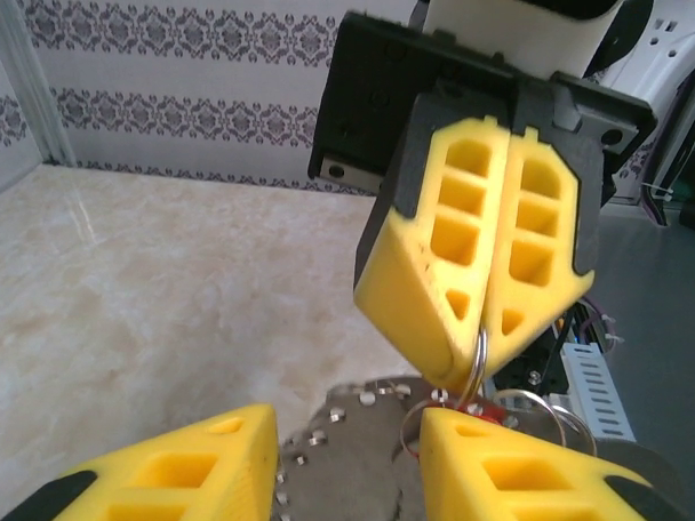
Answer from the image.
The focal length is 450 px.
Need depth of point (637, 376) from the camera.
45.2 centimeters, roughly.
I need to know: is point (386, 81) nearer the camera than point (188, 376) is?
yes
point (263, 210) or point (524, 330) nearer to camera
Point (524, 330) is closer to the camera.
Estimate, in the real 3D scene, the distance from point (188, 376) to point (690, 256).
It comes to 66.3 centimeters.
How far does point (690, 256) lie from the point of view of this shot?
That's 61.3 centimeters.
Work out how far point (38, 121) is from the camera's viewpoint.
Around 77.0 centimeters.
distance from point (38, 121) to point (637, 376)?
Around 95.9 centimeters, point to point.
